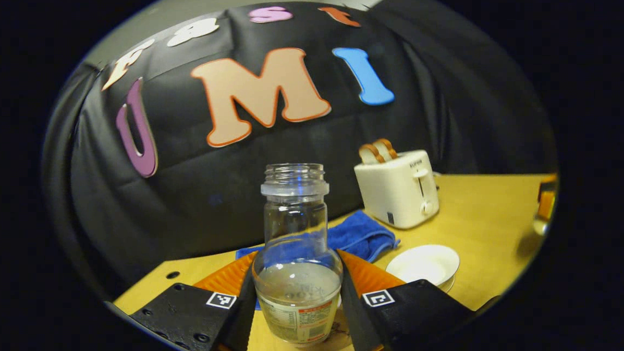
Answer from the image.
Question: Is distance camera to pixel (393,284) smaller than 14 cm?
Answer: Yes

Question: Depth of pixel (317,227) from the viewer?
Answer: 9.7 cm

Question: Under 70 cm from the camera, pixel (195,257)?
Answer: Yes

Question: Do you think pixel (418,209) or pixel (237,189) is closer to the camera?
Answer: Pixel (418,209)

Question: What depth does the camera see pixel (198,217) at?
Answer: 39.7 cm

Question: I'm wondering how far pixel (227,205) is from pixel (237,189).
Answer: 5.8 cm

